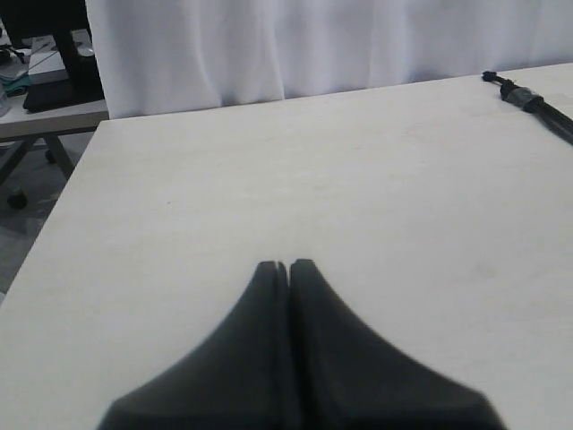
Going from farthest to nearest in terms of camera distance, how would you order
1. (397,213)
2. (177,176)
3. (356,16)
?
(356,16), (177,176), (397,213)

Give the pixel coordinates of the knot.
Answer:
[524,98]

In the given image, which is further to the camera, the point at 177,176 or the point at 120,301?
the point at 177,176

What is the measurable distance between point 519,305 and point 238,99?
437 mm

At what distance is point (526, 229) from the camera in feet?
1.28

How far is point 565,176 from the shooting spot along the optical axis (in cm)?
45.0

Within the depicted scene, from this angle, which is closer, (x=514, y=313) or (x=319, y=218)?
(x=514, y=313)

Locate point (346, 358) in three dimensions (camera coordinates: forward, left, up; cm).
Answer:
(6.9, -1.0, -2.5)

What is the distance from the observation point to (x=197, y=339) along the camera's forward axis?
0.32 m

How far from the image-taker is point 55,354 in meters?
0.32

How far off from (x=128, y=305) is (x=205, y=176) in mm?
183

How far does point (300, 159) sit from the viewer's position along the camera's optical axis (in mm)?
510

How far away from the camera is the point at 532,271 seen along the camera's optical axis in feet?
1.15

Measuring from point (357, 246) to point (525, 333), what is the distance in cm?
13.9

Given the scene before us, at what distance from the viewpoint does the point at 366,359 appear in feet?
0.23

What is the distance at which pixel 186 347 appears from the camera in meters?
0.32

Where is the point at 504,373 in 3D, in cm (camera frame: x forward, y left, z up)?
(28.3, -14.0, -11.3)

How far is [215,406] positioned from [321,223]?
36.2 centimetres
